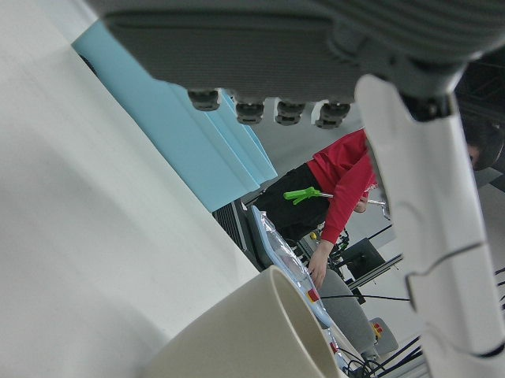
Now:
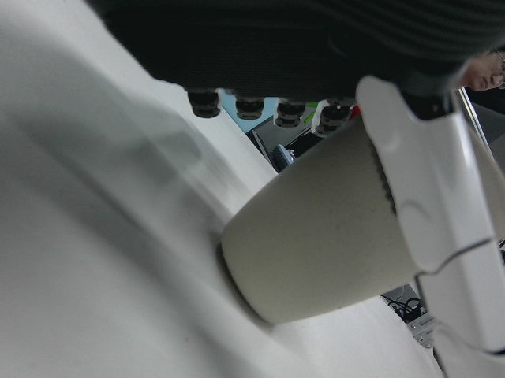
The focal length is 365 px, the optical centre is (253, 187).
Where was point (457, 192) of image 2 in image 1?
moved
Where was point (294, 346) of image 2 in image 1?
out of view
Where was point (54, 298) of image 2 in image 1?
out of view
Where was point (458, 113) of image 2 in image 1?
on the gripper
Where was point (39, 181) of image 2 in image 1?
out of view
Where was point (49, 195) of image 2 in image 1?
out of view
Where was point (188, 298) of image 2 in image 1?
out of view
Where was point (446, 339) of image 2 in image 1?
on the gripper
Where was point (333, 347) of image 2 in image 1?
out of view
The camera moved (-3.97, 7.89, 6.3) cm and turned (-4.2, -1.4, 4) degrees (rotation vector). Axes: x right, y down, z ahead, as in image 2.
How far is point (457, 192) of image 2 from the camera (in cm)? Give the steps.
In image 1: it moved, so can't triangulate
Depth: about 7.3 cm
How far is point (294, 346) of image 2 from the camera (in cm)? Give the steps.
In image 1: out of view, so can't triangulate
Depth: about 17.9 cm
